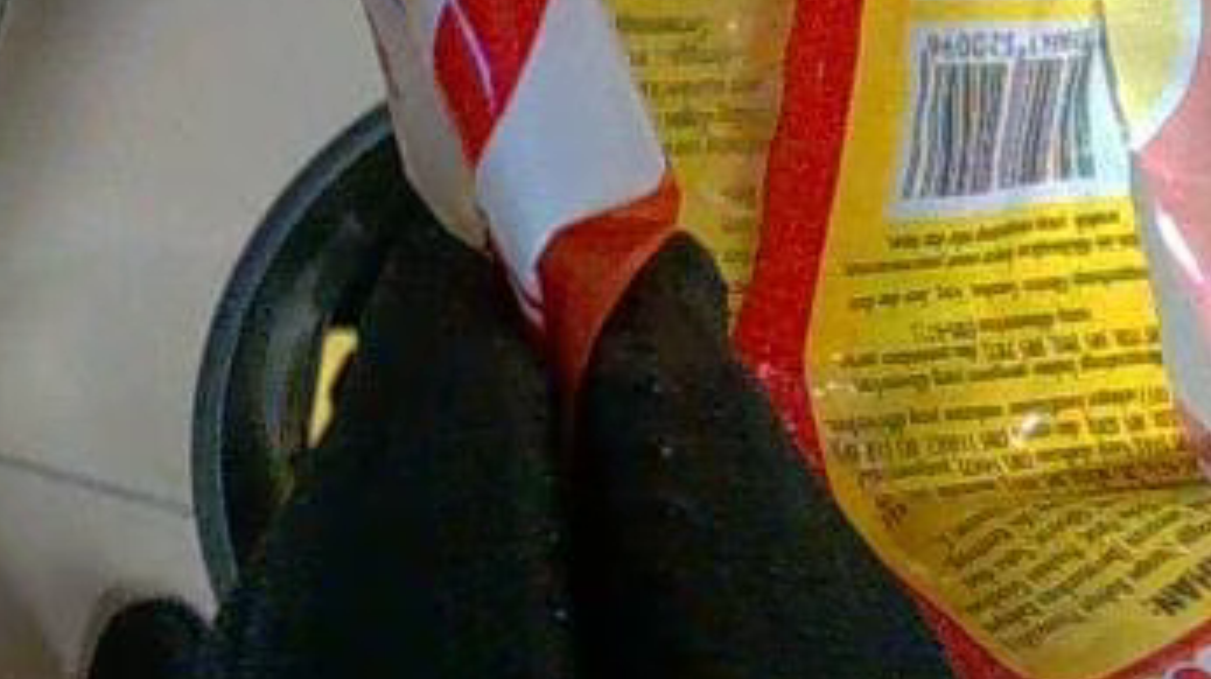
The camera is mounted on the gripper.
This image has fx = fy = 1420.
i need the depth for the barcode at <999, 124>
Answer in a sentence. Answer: Measured from the camera, the barcode at <999, 124> is 5.1 inches away.
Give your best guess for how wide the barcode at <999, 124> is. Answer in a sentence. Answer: To grasp the barcode at <999, 124>, the gripper must open about 0.5 inches.
